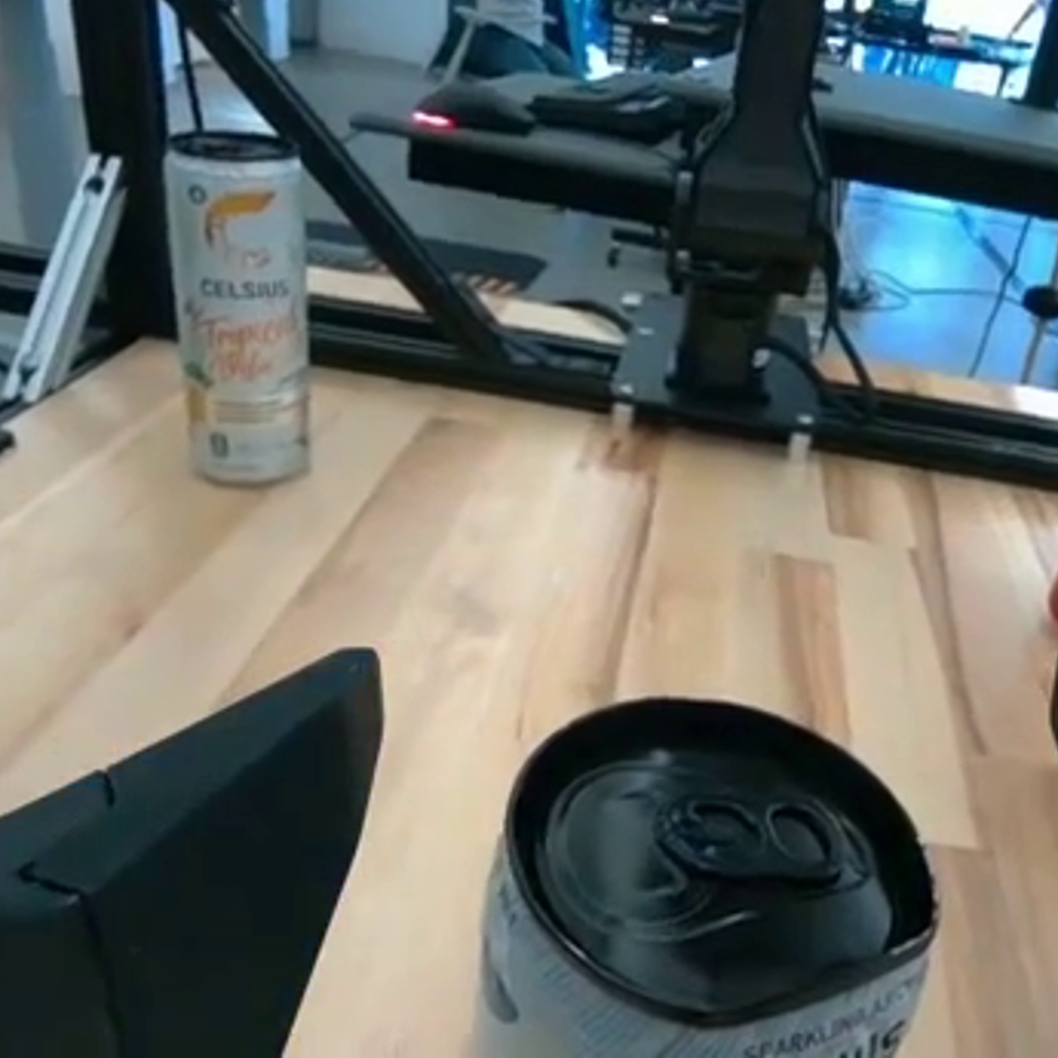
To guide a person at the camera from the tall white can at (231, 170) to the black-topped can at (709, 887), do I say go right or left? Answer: right
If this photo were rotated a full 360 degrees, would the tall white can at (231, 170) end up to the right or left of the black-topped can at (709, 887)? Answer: left
